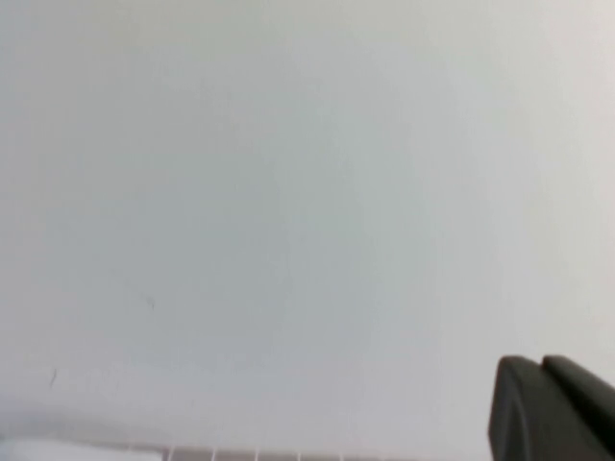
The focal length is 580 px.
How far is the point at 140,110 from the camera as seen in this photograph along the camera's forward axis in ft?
1.74

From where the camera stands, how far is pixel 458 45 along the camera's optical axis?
1.706 feet

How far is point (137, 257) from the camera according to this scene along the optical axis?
0.58 meters

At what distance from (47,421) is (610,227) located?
24.69 inches

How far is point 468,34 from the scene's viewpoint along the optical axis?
20.37 inches

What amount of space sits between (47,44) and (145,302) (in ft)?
0.84

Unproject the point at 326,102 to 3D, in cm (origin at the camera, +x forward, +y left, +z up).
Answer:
(53.1, -1.9, 12.8)

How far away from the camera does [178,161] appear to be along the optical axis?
0.55 metres

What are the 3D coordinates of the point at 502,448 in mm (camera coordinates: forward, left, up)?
(109, -37, -38)

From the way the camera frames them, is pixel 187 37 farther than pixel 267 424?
No

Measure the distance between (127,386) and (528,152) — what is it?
0.48m

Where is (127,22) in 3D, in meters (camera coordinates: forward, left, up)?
(0.506, 0.153, 0.190)

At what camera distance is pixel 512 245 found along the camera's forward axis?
0.58 metres

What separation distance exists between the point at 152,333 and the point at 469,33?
1.387 feet

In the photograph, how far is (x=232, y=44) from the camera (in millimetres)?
512

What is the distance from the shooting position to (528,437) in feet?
0.29

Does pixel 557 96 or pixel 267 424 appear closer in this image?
pixel 557 96

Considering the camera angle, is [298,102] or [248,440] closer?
[298,102]

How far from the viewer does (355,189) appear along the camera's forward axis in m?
0.56

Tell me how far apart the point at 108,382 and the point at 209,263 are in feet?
0.60

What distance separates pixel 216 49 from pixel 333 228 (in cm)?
19.6
